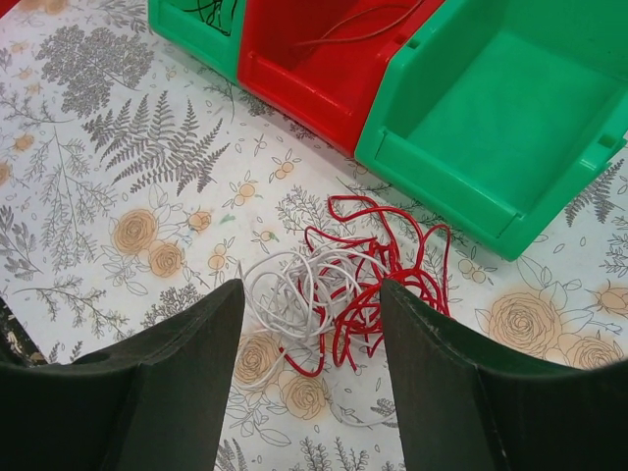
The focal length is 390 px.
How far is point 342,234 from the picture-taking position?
0.275 meters

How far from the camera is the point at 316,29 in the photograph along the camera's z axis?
32.2 centimetres

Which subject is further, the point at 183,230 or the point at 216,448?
the point at 183,230

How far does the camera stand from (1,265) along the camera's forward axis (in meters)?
0.327

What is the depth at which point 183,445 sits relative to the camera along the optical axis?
3.22 inches

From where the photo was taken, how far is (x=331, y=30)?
1.094ft

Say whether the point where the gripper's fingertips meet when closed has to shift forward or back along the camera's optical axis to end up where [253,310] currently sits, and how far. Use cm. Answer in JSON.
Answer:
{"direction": "forward", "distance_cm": 9.6}

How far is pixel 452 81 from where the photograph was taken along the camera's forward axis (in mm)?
289

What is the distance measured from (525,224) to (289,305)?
15.3 centimetres

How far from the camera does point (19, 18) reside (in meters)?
0.443

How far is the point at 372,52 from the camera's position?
1.046 feet

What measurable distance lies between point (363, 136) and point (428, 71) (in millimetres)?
58

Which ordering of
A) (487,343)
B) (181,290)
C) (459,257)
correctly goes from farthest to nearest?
1. (181,290)
2. (459,257)
3. (487,343)

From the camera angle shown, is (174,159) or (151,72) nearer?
(174,159)

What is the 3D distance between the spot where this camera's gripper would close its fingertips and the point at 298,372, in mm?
120

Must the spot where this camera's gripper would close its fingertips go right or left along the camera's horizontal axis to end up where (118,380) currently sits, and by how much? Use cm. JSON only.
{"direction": "left", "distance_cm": 2.7}

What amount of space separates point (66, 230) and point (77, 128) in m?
0.107

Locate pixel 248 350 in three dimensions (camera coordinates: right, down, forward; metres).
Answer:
(-0.044, 0.075, 0.260)

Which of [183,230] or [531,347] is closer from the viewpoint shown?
[531,347]

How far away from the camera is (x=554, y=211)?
19.5 cm

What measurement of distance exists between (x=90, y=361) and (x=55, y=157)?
36.2 cm

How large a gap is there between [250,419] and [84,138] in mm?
294

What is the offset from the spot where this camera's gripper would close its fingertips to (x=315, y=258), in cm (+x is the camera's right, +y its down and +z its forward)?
(0.2, -0.6, 11.7)

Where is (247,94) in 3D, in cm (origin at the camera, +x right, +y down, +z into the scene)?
(-5.8, -12.7, 33.6)

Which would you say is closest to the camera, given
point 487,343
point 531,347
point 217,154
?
point 487,343

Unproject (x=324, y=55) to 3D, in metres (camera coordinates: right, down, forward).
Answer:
(0.008, -0.158, 0.328)

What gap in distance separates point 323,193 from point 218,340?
0.634 ft
